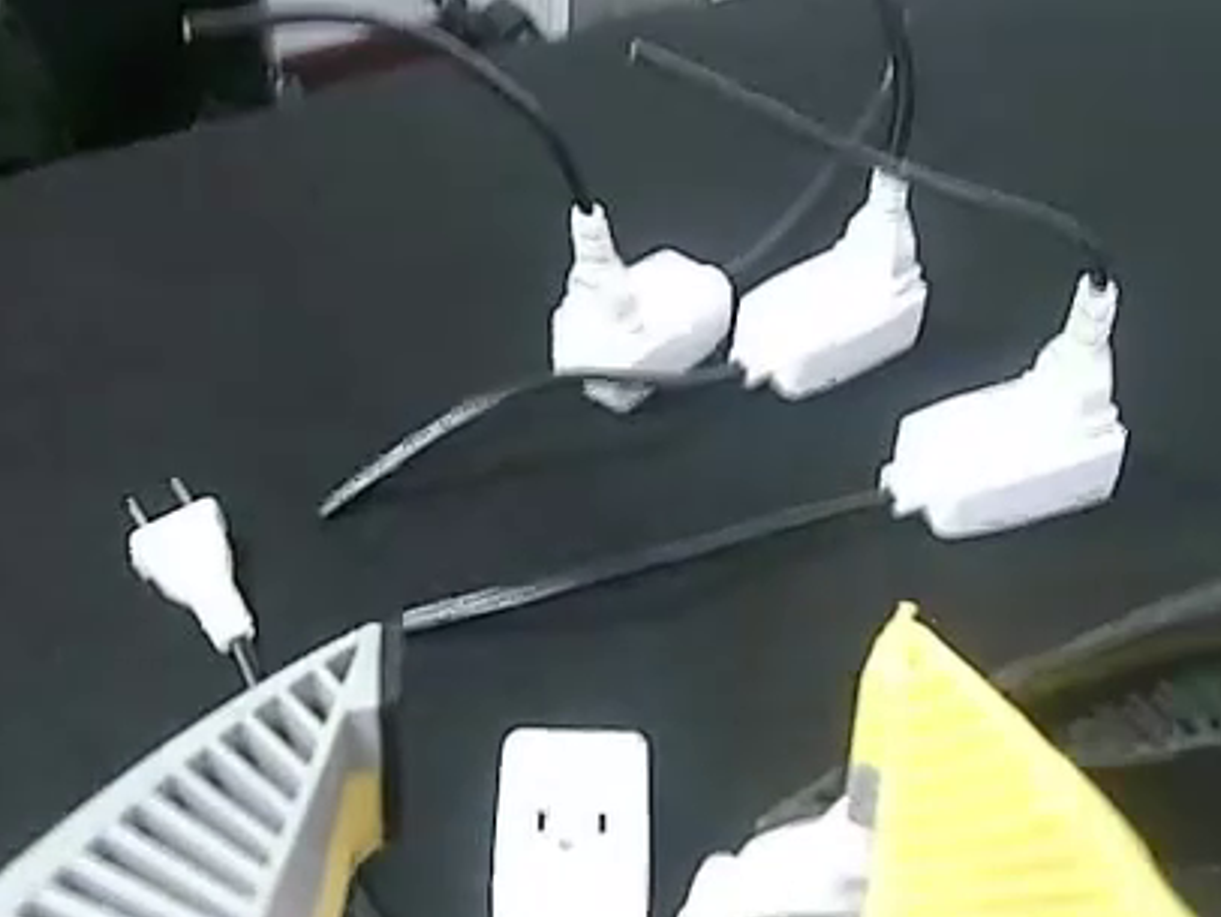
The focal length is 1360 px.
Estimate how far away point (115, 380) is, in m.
0.390
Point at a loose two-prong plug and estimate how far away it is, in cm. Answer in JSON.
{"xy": [184, 560], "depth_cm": 33.2}
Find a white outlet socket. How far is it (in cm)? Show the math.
Pixel: (569, 867)
Edge pixels: (491, 883), (651, 883)
Size in the image = 651 - 491 = 160 px
Actual size: about 3.1 cm
Distance from the camera = focal length * actual size / size in the image = 1360 * 3.1 / 160 = 26.4 cm
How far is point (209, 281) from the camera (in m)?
0.419
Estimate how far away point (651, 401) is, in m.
0.375
